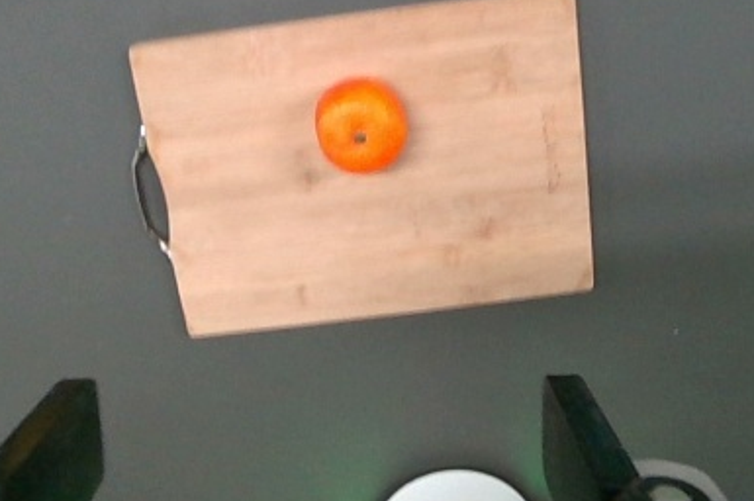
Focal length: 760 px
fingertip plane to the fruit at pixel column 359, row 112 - 36 centimeters
